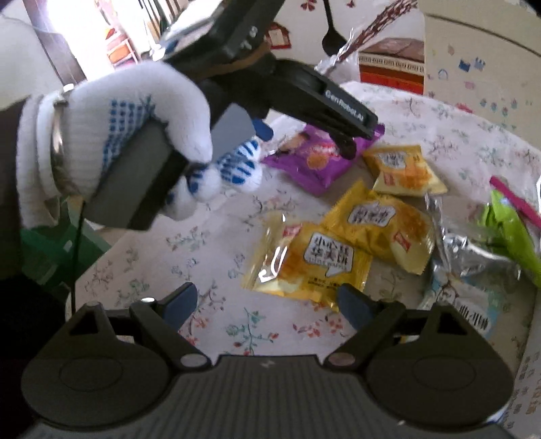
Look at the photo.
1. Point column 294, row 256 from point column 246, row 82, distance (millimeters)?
123
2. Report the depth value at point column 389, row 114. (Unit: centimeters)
29.5
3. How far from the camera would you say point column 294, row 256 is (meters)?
0.184
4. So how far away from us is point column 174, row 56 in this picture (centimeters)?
10.6
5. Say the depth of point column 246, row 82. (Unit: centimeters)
13.4
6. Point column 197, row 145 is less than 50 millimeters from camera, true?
no
